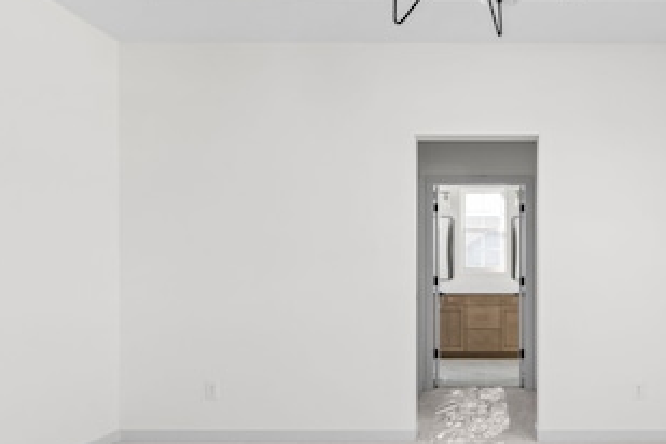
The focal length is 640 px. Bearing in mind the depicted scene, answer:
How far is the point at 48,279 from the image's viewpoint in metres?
4.10

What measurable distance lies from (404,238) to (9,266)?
7.25 feet

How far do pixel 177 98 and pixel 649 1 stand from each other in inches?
123

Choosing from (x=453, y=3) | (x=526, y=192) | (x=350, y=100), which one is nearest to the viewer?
(x=453, y=3)

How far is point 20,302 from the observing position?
12.7 ft

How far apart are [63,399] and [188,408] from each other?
77 centimetres

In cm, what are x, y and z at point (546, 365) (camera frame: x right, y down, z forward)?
(144, 97, 411)

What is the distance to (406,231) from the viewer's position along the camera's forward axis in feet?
14.3

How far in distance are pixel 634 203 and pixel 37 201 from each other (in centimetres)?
362

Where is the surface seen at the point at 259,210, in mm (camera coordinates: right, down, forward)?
(-456, -68, 4613)

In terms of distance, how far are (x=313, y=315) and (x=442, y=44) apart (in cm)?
204

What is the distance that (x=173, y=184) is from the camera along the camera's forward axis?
4.74m

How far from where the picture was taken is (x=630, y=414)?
3.95 metres

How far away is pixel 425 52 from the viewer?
14.6ft

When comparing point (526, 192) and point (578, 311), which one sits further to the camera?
point (526, 192)

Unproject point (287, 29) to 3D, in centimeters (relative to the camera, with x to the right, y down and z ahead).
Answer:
(-24, -122, 441)

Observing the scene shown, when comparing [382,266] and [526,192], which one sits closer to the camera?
[382,266]

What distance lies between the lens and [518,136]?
436cm

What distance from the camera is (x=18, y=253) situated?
387 centimetres

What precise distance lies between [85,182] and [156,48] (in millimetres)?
1057

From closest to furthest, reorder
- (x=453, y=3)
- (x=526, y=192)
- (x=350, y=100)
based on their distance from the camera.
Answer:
(x=453, y=3)
(x=350, y=100)
(x=526, y=192)

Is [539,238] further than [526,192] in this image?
No

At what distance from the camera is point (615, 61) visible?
418 cm
